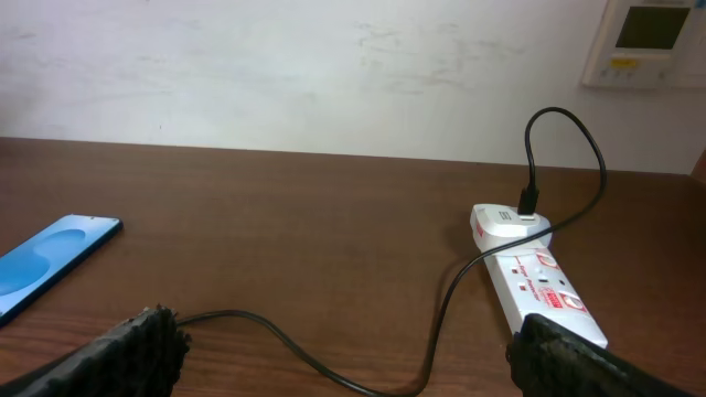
(1) The phone closer than 60 cm to the fingertips? Reply YES or NO.
Solution: YES
